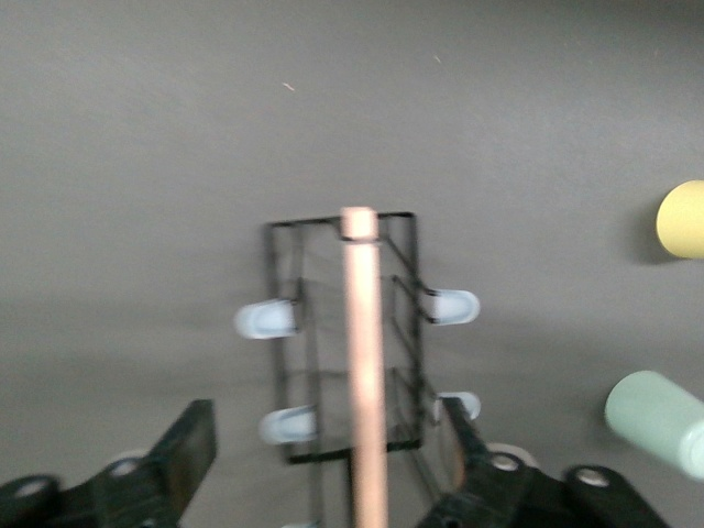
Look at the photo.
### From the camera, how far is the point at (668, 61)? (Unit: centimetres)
It's 39.6 cm away.

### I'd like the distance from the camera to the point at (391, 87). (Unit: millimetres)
Its depth is about 375 mm.

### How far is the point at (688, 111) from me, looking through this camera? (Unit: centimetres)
It's roughly 40.4 cm from the lens.

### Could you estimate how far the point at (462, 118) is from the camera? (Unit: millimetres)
Maybe 384 mm.

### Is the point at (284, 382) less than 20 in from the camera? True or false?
True.

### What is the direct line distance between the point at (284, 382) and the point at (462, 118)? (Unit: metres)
Just about 0.293 m.

